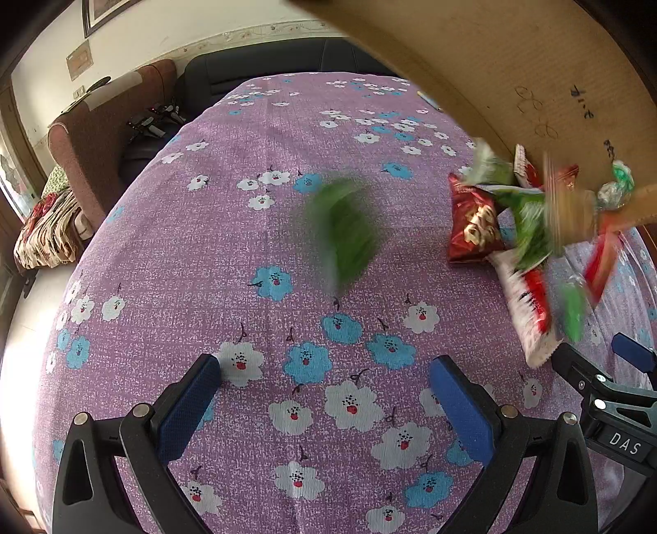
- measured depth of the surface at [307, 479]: 0.083 m
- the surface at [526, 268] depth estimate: 0.110 m
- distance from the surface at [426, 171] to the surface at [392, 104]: 0.216 m
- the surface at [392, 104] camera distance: 0.320 m
